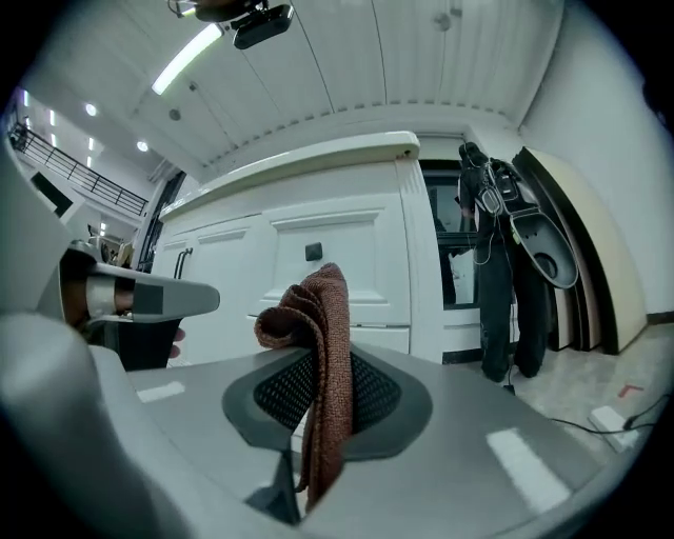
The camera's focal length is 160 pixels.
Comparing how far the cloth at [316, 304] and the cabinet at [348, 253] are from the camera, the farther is the cabinet.
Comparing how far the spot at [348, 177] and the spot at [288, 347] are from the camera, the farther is the spot at [348, 177].
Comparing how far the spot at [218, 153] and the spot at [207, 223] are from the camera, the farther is the spot at [218, 153].
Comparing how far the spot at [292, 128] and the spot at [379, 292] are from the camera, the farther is the spot at [292, 128].
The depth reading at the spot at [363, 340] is 22.5 centimetres.
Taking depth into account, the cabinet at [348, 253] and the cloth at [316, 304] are 17.9 centimetres apart.
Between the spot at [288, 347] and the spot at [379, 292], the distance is 17.7 centimetres.
